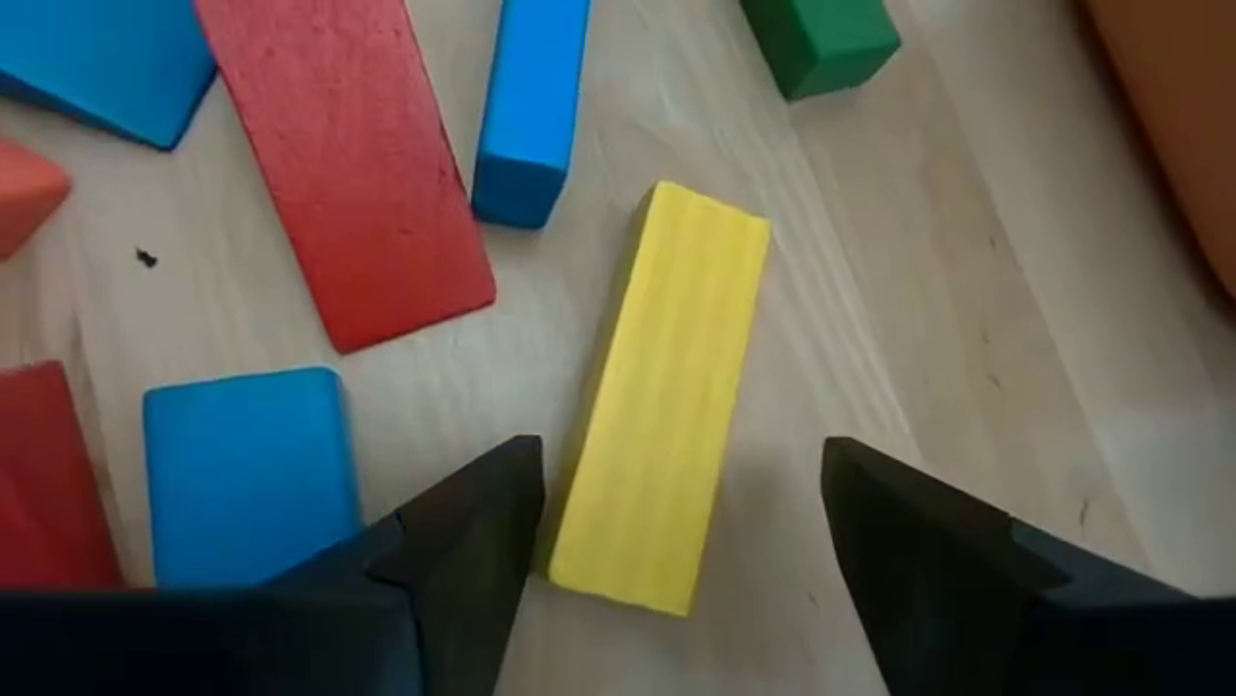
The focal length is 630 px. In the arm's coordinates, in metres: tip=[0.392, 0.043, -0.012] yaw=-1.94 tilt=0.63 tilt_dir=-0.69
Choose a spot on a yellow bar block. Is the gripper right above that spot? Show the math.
Yellow bar block: at (665, 387)
Where the gripper would land: (683, 454)
Error right in the image ≈ -0.008 m
Error up in the image ≈ 0.009 m
Image right, in the arm's axes = (cos(yaw), sin(yaw)) = (cos(-1.94), sin(-1.94)) = (-0.361, -0.933)
Image up, in the arm's axes = (-sin(yaw), cos(yaw)) = (0.933, -0.361)
Move = error right × image right + error up × image up = -0.008 × (-0.361, -0.933) + 0.009 × (0.933, -0.361) = (0.011, 0.004) m
New position = tip + move = (0.392, 0.043) + (0.011, 0.004) = (0.403, 0.047) m
Length of the move = √(0.011² + 0.004²) = 0.012 m
Lined up (within 0.02 m)? 0.012 < 0.02, so yes
